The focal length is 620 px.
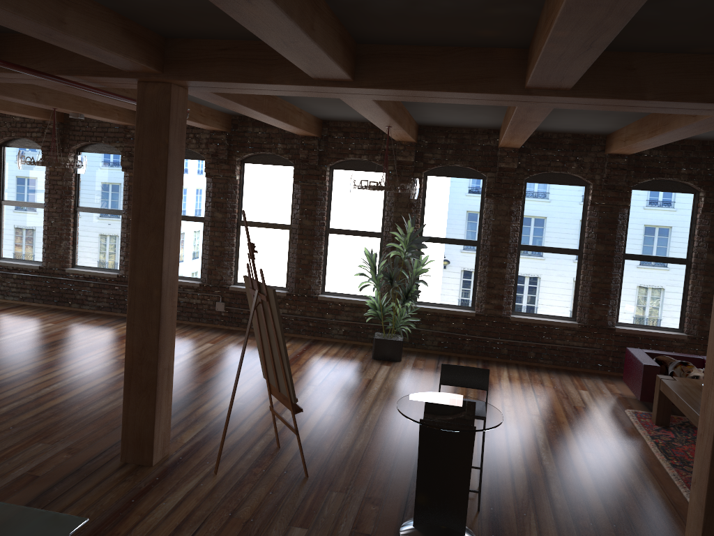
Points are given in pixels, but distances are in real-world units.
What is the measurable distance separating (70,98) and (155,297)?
14.7 feet

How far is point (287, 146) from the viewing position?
31.3 ft

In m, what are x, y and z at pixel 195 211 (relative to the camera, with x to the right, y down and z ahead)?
(-2.65, -0.46, 10.14)

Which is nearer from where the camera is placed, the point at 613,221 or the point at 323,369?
the point at 323,369

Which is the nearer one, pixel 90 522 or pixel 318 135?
pixel 90 522

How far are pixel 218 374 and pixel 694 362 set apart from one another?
5.93 metres

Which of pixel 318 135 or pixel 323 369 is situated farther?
pixel 318 135

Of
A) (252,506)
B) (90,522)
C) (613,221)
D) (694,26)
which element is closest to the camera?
(694,26)

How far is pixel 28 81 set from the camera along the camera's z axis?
5297 millimetres

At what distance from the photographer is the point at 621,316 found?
898cm

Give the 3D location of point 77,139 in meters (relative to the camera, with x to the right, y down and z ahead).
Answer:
(-4.62, -1.64, 10.20)

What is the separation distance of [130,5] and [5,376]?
5001 millimetres

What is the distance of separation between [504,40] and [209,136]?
21.2 feet

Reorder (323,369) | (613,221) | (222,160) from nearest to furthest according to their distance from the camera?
(323,369)
(613,221)
(222,160)

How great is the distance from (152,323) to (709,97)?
14.2 ft

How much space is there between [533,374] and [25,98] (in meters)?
7.41

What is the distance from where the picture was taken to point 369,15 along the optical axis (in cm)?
365

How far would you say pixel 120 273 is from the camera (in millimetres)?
10306

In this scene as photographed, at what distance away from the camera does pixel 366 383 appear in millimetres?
7635

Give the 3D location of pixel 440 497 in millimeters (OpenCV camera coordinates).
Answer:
(571, 1769, 4231)

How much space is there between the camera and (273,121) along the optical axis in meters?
7.49

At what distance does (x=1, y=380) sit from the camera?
678cm

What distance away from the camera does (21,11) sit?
3191 millimetres
